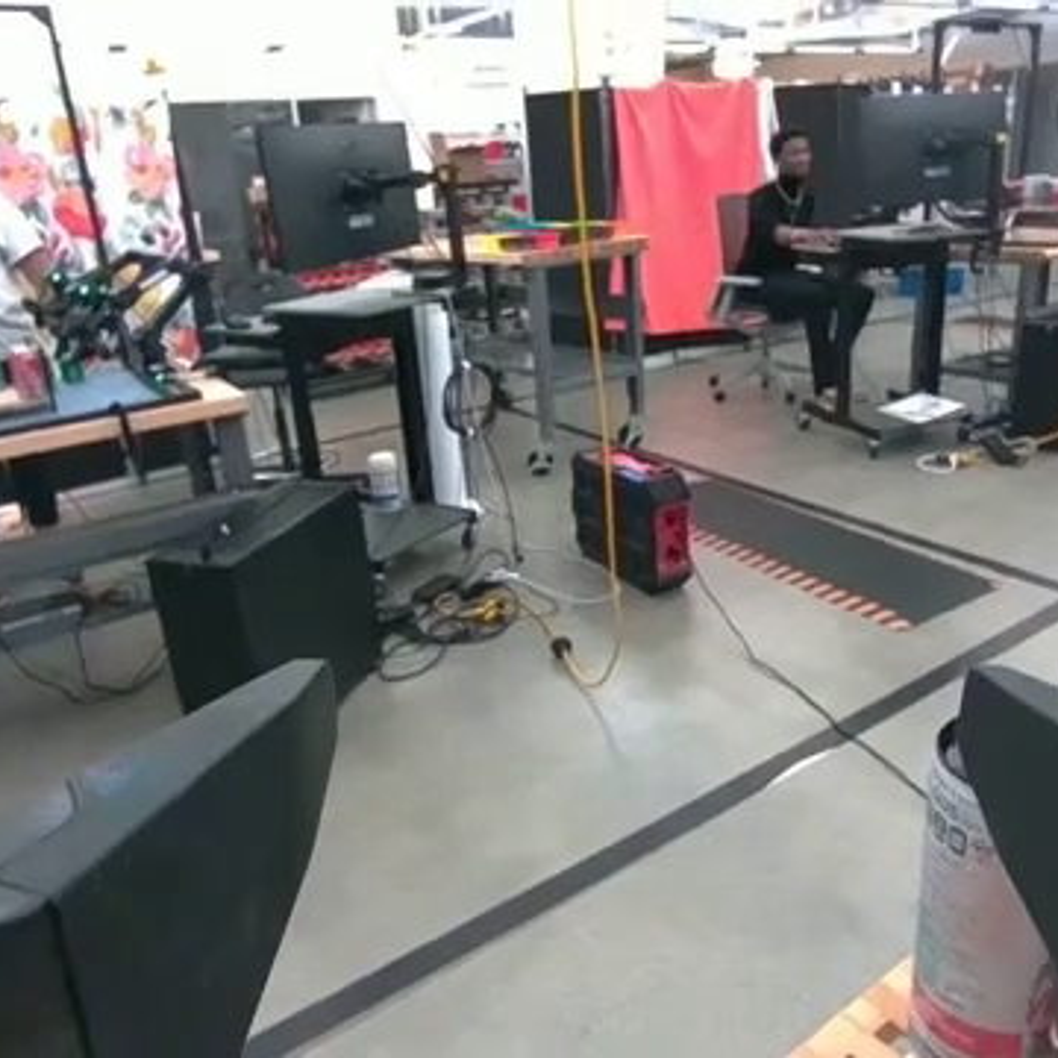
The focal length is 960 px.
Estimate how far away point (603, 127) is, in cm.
488.6
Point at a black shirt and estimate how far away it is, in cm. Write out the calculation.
Pixel: (780, 207)
Endpoints: (771, 273), (786, 180)
Apparent size = √((786 - 771)² + (273 - 180)²) = 94 px
Physical size ≈ 44.2 cm
Depth = focal length · physical size / apparent size = 960 · 44.2 / 94 = 451.4 cm
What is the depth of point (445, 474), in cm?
350.7
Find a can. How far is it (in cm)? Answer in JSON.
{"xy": [988, 988], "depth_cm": 35.2}
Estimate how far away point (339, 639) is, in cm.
262.2
